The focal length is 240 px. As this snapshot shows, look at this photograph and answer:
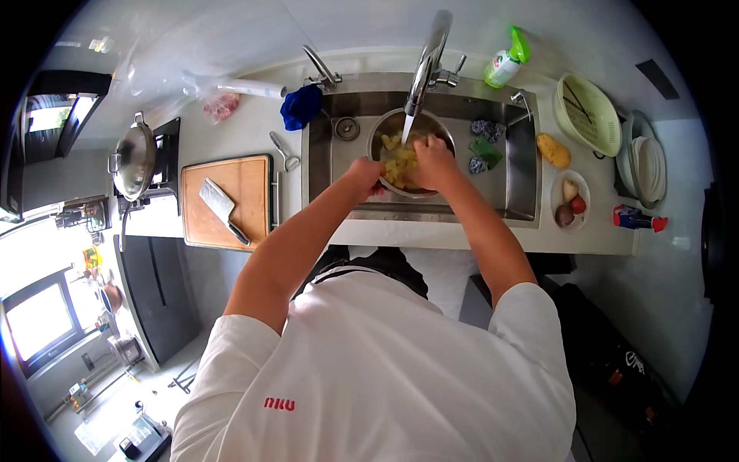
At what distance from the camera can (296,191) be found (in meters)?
0.673

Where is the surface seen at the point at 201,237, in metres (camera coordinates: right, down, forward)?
(-0.600, -0.016, 0.751)

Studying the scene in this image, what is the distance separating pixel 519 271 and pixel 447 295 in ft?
3.821

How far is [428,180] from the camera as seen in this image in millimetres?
473

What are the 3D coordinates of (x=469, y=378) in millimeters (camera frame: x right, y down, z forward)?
(110, 136, 188)

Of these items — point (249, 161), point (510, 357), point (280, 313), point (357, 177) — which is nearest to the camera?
point (510, 357)

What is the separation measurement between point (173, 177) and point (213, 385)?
0.943 meters

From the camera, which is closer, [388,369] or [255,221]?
[388,369]

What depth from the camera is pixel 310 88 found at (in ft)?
1.874

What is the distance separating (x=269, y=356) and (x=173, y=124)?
3.365 feet

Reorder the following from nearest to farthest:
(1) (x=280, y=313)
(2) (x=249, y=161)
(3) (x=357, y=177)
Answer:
(1) (x=280, y=313), (3) (x=357, y=177), (2) (x=249, y=161)

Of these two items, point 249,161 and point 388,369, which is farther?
point 249,161

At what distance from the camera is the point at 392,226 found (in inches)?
26.06

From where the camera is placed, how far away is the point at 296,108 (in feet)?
1.873

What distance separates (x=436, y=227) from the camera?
2.141 feet

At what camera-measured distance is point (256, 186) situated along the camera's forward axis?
2.198 feet

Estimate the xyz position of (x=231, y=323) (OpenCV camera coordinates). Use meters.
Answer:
(-0.153, 0.097, 0.240)

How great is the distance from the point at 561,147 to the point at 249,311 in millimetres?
838

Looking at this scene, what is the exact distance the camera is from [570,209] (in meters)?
0.507

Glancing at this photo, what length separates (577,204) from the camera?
1.623 feet

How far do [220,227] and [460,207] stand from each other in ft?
2.389

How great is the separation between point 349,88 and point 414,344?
2.223 ft
